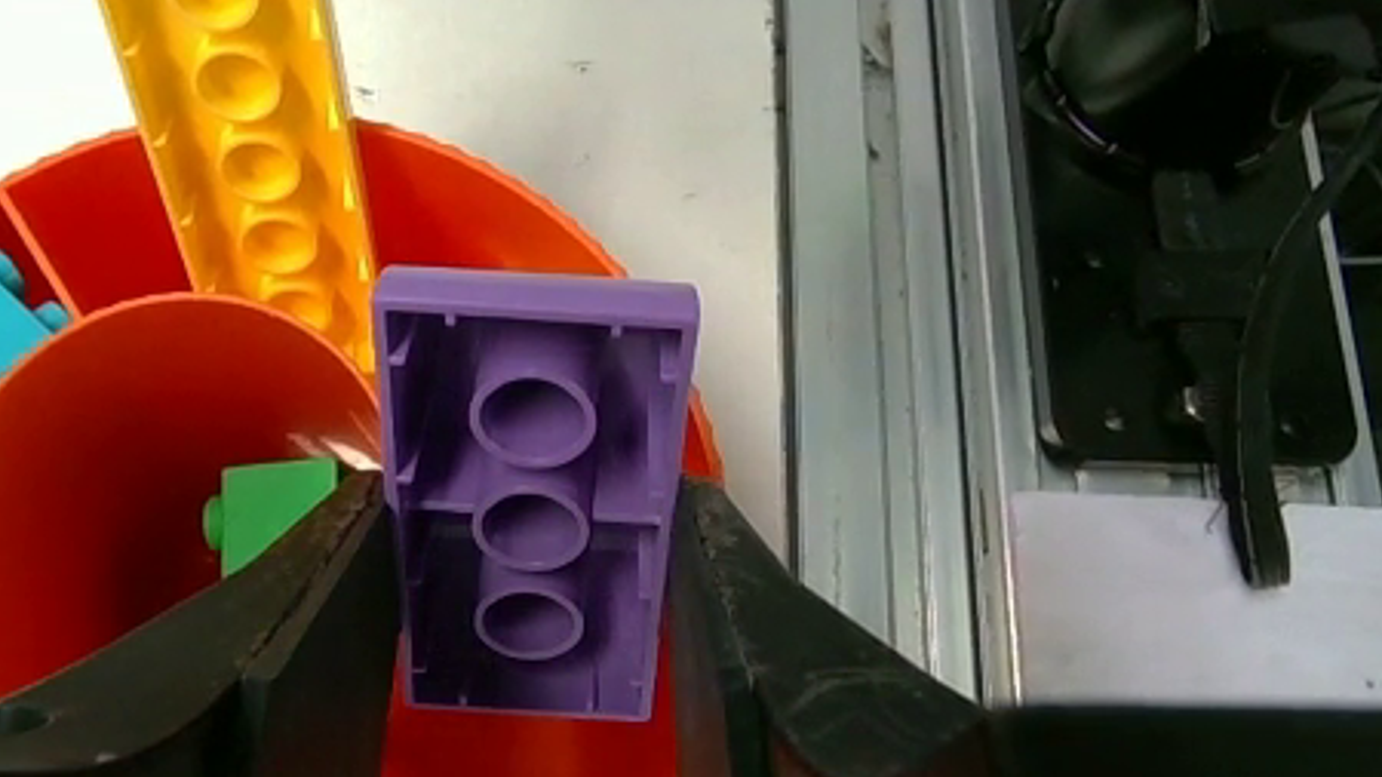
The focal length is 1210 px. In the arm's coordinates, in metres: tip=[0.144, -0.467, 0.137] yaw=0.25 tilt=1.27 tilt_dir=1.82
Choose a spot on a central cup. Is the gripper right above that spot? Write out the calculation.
Central cup: at (66, 535)
Spot straight below the gripper: (535, 500)
Offset right in the image ≈ -0.070 m
Offset up in the image ≈ 0.002 m
Image right, in the arm's axes = (cos(yaw), sin(yaw)) = (cos(0.25), sin(0.25)) = (0.969, 0.247)
Image up, in the arm's axes = (-sin(yaw), cos(yaw)) = (-0.247, 0.969)
Move = offset right × image right + offset up × image up = -0.070 × (0.969, 0.247) + 0.002 × (-0.247, 0.969) = (-0.068, -0.015) m
New position = tip + move = (0.144, -0.467) + (-0.068, -0.015) = (0.076, -0.482) m
Length of the move = √((-0.068)² + (-0.015)²) = 0.070 m
Lined up (within 0.02 m)? 0.070 ≥ 0.02, so no
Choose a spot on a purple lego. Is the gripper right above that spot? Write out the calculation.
Purple lego: at (535, 391)
Spot straight below the gripper: (535, 500)
Offset right in the image ≈ 0.001 m
Offset up in the image ≈ 0.006 m
Image right, in the arm's axes = (cos(yaw), sin(yaw)) = (cos(0.25), sin(0.25)) = (0.969, 0.247)
Image up, in the arm's axes = (-sin(yaw), cos(yaw)) = (-0.247, 0.969)
Move = offset right × image right + offset up × image up = 0.001 × (0.969, 0.247) + 0.006 × (-0.247, 0.969) = (-0.001, 0.006) m
New position = tip + move = (0.144, -0.467) + (-0.001, 0.006) = (0.143, -0.461) m
Length of the move = √((-0.001)² + 0.006²) = 0.006 m
Lined up (within 0.02 m)? 0.006 < 0.02, so yes
